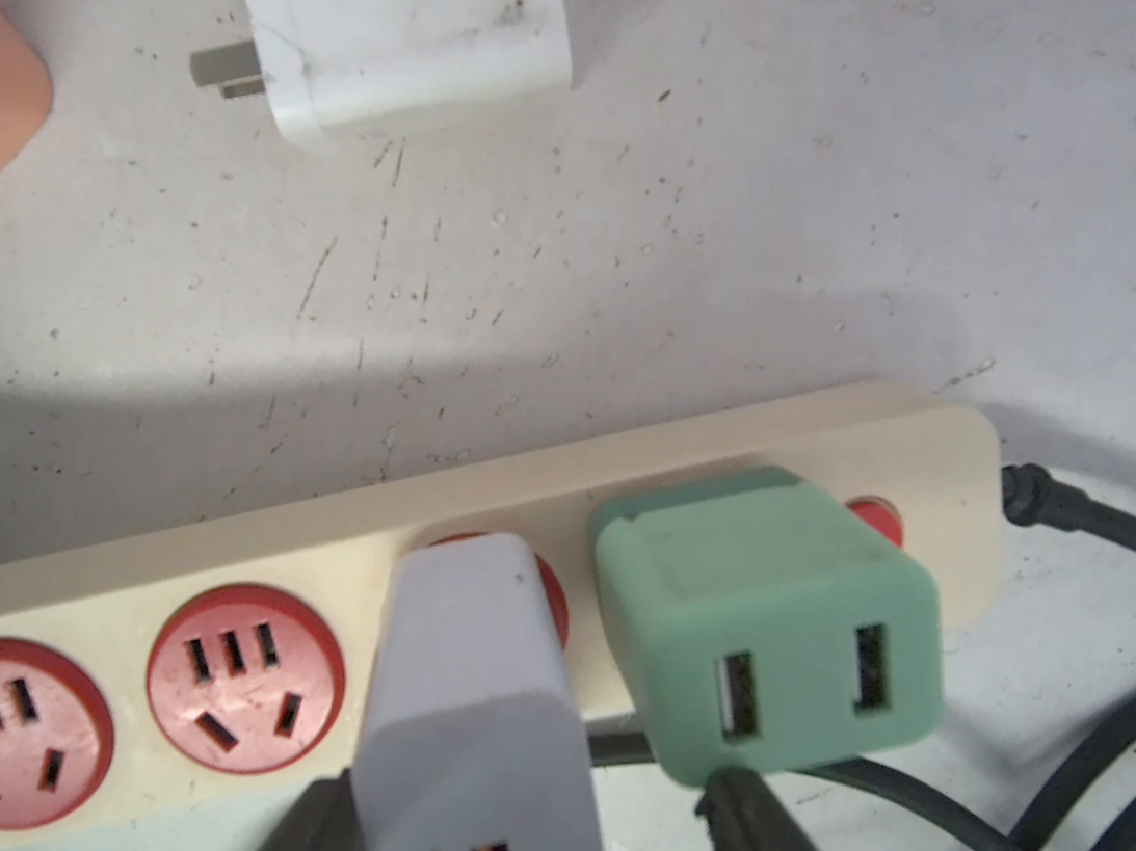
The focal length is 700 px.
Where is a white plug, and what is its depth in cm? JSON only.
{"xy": [487, 669], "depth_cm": 9.1}
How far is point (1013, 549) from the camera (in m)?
0.176
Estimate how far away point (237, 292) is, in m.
0.164
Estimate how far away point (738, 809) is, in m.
0.086
